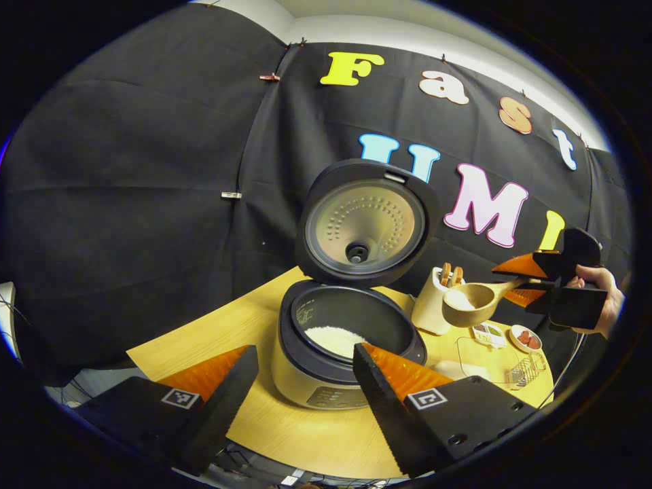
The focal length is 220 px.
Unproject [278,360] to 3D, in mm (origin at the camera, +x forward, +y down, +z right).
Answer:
(246, 177, -61)

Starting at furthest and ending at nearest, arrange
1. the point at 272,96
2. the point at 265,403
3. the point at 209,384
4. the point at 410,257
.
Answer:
1. the point at 272,96
2. the point at 410,257
3. the point at 265,403
4. the point at 209,384

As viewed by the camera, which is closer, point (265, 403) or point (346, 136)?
point (265, 403)

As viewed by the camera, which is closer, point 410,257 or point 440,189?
point 410,257

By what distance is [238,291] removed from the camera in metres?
1.003

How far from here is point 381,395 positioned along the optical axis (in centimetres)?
7.7

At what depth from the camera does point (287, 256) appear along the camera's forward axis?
944 mm

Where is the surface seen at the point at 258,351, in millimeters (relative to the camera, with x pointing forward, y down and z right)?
(367, 242, -130)

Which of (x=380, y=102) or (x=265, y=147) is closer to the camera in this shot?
(x=380, y=102)

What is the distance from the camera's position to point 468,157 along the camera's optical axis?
2.197ft

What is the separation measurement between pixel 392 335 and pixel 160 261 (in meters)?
0.790

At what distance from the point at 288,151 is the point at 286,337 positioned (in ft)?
2.918

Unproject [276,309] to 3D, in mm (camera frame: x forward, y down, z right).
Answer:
(536, 194, -127)

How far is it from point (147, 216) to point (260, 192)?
1.728 ft

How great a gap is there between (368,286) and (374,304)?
0.045 m

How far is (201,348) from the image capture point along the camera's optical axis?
0.318 metres

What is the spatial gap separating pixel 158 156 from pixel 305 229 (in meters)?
0.609

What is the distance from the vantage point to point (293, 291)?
1.186 ft

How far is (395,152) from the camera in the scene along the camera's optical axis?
768 mm

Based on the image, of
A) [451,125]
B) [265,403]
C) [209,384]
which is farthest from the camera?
[451,125]

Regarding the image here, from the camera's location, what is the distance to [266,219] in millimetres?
954

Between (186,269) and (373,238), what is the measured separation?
0.773 metres

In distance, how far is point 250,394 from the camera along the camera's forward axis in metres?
0.256
